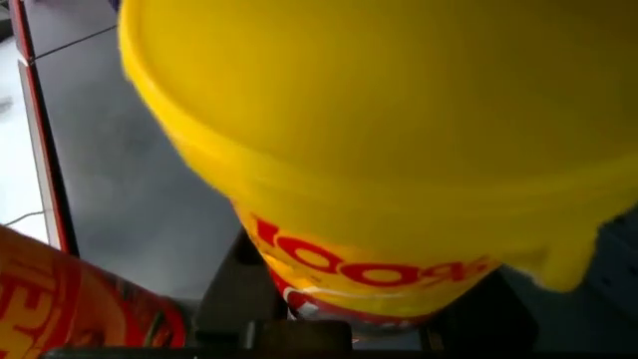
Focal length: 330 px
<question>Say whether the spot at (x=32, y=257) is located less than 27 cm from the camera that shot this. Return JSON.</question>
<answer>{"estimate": true}</answer>
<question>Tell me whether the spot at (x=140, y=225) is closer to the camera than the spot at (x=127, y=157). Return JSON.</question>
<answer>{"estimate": true}</answer>
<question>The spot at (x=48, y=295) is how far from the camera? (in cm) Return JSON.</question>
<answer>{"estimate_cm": 13.3}</answer>
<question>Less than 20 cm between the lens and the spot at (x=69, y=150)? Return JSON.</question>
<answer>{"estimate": false}</answer>
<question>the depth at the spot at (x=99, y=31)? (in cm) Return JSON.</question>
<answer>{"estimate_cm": 44.2}</answer>
